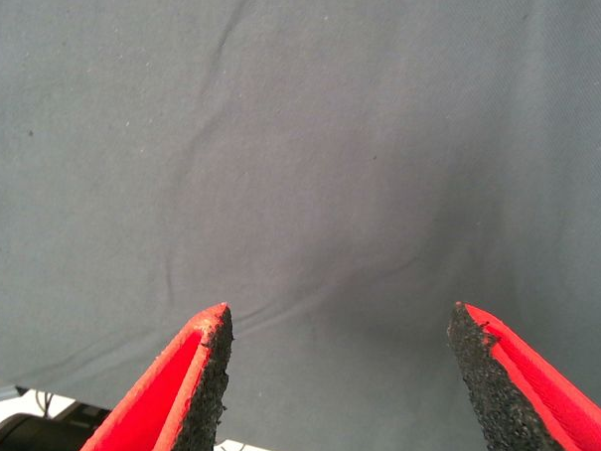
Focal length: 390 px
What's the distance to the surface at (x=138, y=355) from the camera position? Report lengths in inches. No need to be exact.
About 8 in.
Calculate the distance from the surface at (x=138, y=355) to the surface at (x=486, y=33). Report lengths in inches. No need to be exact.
About 9 in.
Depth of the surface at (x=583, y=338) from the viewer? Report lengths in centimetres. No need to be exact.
About 19 cm.
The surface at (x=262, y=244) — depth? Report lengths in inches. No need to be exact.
About 7 in.
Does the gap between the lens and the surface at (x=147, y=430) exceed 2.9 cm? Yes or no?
Yes.
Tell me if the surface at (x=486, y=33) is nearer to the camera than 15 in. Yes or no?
Yes.
